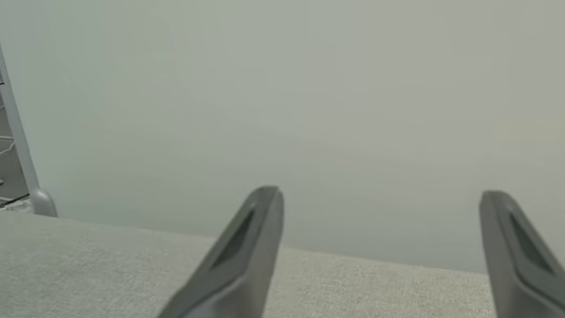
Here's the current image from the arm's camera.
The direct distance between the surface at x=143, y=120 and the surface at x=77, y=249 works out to 295 mm.
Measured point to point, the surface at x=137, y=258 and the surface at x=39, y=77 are 459 mm apart.
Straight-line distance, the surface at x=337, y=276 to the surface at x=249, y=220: 332 mm.
